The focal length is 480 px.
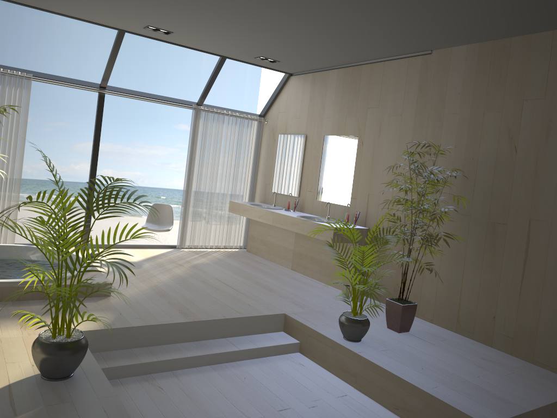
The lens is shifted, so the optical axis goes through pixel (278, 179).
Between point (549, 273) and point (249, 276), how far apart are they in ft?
10.6

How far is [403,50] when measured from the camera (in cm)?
516

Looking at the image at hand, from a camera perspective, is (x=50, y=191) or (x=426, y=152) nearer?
(x=426, y=152)

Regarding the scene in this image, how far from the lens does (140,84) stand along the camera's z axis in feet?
54.0

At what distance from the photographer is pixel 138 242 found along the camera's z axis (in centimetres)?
1678

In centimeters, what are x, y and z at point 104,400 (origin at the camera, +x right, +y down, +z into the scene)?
(-93, 117, 257)

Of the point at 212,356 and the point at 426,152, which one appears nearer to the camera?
the point at 212,356

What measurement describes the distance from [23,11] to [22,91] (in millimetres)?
10953

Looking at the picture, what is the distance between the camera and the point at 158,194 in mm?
16914

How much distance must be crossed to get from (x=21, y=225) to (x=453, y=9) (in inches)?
590

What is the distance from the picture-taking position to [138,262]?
5893 millimetres

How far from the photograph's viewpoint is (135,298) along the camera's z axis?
14.5ft

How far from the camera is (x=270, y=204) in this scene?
7.31 metres

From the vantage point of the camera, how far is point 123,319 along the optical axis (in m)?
3.83

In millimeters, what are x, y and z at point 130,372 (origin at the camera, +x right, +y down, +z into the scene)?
(-1052, 1371, 3431)

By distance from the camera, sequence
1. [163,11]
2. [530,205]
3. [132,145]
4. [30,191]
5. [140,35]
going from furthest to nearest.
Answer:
[132,145]
[30,191]
[140,35]
[163,11]
[530,205]

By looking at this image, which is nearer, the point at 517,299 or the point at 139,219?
the point at 517,299

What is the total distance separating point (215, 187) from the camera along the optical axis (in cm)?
719

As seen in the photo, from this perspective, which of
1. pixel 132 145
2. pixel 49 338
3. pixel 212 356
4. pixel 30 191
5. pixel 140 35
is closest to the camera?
pixel 49 338

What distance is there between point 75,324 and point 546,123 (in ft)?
13.4

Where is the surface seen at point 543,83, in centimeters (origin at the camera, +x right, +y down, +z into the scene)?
(223, -82, 405)

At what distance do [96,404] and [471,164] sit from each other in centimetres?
368

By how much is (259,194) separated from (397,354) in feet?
13.6
